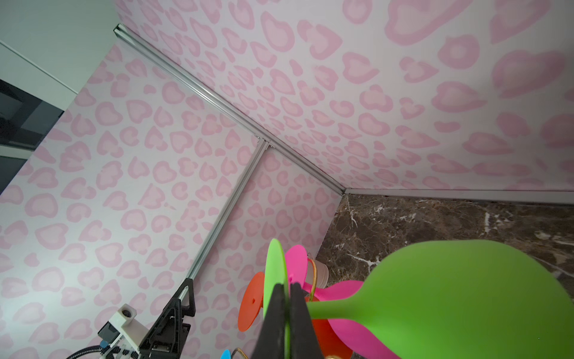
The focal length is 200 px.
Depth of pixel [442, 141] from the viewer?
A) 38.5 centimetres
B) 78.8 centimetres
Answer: A
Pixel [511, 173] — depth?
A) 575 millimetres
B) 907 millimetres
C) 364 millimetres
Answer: C
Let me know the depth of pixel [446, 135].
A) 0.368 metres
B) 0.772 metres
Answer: A
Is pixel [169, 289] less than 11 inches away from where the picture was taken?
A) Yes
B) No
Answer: B
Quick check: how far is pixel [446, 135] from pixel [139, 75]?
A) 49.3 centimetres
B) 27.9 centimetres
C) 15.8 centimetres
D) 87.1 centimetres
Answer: D
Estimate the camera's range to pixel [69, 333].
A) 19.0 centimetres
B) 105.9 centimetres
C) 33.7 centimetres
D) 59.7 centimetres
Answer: D
